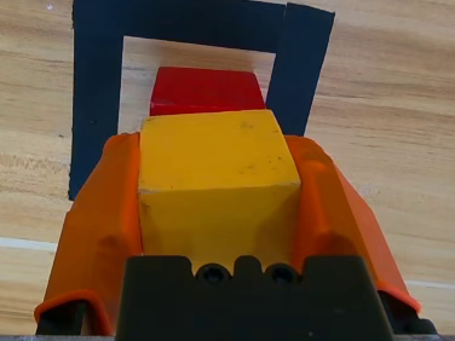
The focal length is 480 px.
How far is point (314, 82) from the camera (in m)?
0.200
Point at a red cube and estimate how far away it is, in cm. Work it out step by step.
Location: (206, 91)
Endpoints: (152, 91), (259, 85)
Size in the image = √((259 - 152)² + (91 - 85)²) = 107 px
True size ≈ 4.1 cm
Distance = focal length × true size / size in the image = 480 × 4.1 / 107 = 18.4 cm
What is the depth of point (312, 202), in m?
0.109
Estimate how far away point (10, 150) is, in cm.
21.4
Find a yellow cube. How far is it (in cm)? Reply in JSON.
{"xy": [217, 172], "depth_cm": 11.6}
